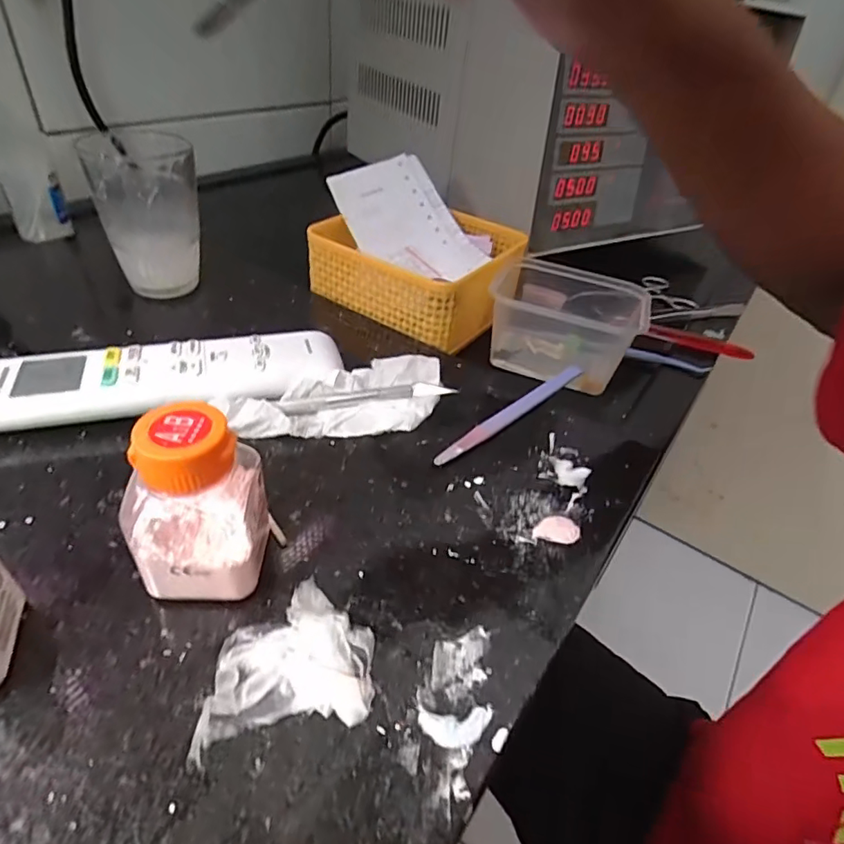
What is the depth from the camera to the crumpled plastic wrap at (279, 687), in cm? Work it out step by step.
Edge pixels: (189, 768), (371, 631)
True span parallel to the image plane ~ 8.1 cm
Span in pixels = sqrt((371 - 189)**2 + (768 - 631)**2) = 228 px
Focal length ~ 530 px
Depth = focal length * true span / span in pixels = 530 * 8.1 / 228 = 18.8 cm
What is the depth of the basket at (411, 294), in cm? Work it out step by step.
Edge pixels: (307, 251), (526, 251)
True span parallel to the image plane ~ 17.1 cm
Span in pixels = 526 - 307 = 219 px
Depth = focal length * true span / span in pixels = 530 * 17.1 / 219 = 41.4 cm
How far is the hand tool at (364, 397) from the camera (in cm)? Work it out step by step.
Edge pixels: (280, 410), (449, 387)
True span parallel to the image plane ~ 9.5 cm
Span in pixels = sqrt((449 - 280)**2 + (410 - 387)**2) = 171 px
Depth = focal length * true span / span in pixels = 530 * 9.5 / 171 = 29.4 cm
